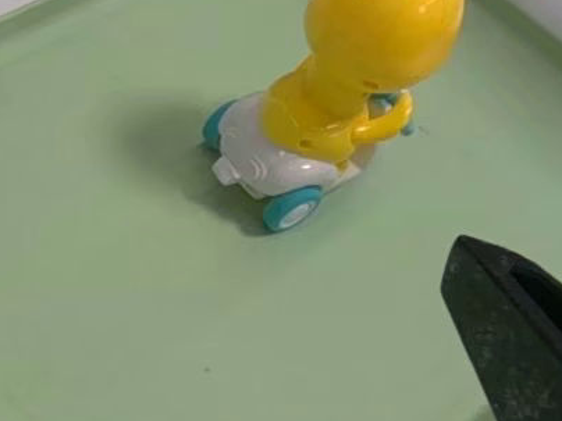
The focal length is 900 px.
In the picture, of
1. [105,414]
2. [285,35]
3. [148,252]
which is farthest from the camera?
[285,35]

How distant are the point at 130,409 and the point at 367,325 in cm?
11.1

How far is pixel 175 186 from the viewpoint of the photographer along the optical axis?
390 millimetres

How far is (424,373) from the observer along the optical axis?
14.99 inches

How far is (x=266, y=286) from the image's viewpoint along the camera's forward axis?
37.7cm

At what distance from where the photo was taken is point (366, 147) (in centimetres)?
39.8

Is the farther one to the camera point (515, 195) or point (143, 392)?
point (515, 195)

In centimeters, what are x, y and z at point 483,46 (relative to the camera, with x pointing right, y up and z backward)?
(10.1, 8.5, -52.5)

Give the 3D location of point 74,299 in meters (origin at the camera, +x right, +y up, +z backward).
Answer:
(-0.078, -0.034, -0.338)

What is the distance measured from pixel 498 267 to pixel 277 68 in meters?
0.346

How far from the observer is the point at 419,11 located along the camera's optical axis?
334 mm

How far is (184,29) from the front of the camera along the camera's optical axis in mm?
451

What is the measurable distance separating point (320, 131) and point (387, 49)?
0.048 meters

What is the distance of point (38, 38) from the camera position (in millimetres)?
413

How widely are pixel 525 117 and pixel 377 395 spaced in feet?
0.646

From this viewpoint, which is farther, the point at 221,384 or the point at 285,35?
the point at 285,35

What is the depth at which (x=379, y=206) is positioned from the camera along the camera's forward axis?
427 mm

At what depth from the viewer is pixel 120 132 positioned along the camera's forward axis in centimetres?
39.7

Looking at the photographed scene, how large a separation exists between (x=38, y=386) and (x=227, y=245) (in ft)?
0.350

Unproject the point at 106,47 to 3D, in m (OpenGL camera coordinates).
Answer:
(-0.082, 0.077, -0.424)

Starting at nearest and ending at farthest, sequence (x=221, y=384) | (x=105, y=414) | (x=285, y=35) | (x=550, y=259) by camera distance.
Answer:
(x=105, y=414) → (x=221, y=384) → (x=550, y=259) → (x=285, y=35)

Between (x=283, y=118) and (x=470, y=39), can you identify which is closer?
(x=283, y=118)
